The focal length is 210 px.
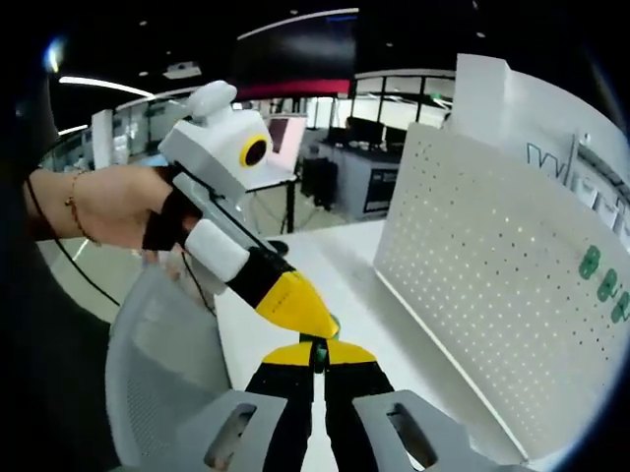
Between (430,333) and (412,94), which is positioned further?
(412,94)

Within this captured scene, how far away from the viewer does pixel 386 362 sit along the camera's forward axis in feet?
1.048

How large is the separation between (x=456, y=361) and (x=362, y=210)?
222.2 cm

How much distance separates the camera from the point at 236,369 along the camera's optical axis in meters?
0.281

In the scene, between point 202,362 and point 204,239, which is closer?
point 204,239

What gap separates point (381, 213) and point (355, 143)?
1.079 metres

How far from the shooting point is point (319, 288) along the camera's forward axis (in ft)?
1.514

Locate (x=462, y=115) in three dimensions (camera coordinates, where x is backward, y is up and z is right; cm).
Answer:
(-173.3, 157.0, 175.5)

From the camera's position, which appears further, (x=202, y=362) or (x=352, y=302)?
(x=352, y=302)

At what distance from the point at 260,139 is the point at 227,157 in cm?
2.8

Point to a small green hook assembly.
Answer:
(317,356)

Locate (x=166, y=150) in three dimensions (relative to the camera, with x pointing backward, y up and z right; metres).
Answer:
(-0.104, 0.064, -0.104)

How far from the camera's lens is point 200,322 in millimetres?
311

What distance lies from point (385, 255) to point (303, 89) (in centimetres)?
56.2

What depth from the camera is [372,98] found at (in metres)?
3.830

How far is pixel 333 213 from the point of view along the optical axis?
2654 millimetres

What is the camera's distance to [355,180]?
7.743ft

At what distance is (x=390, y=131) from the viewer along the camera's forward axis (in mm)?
3473
